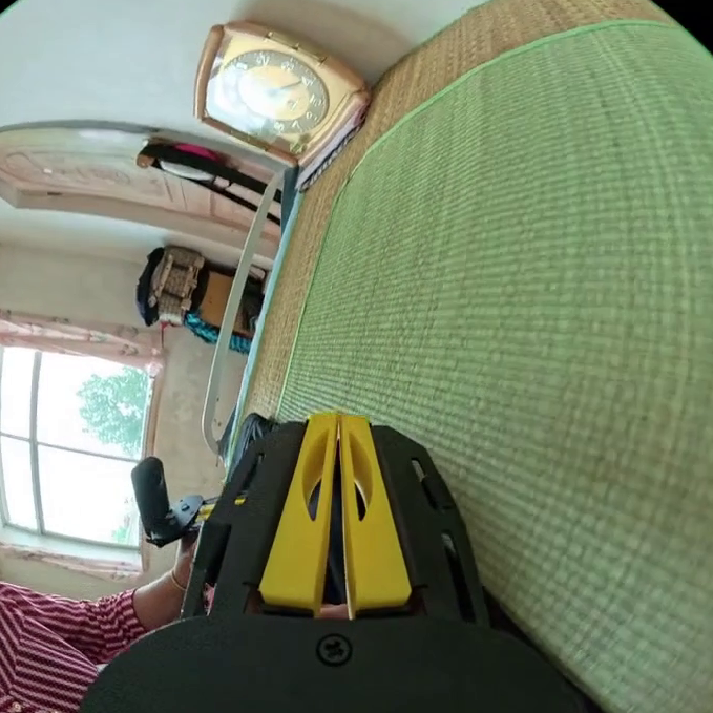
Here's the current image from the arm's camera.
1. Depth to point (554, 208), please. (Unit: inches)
9.8 inches
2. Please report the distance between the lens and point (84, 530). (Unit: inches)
117.5 inches
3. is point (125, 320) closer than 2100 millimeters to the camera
no
